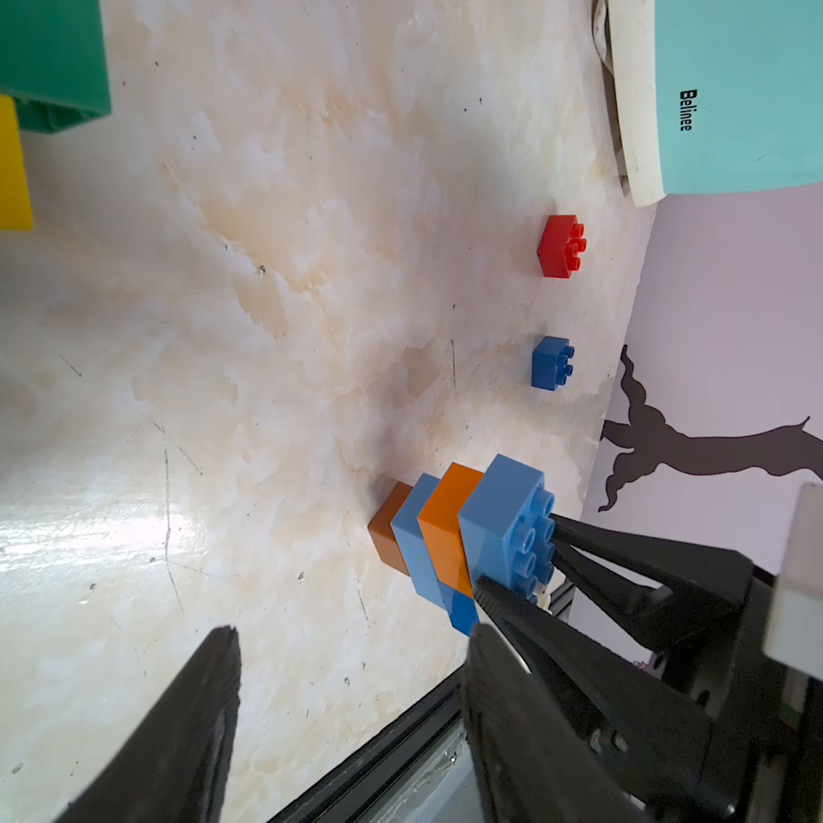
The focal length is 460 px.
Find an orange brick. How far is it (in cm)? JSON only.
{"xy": [440, 527], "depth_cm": 18.1}
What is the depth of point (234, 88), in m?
0.131
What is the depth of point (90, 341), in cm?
11.5
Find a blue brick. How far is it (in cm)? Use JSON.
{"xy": [504, 518], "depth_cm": 16.3}
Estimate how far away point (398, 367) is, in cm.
22.3
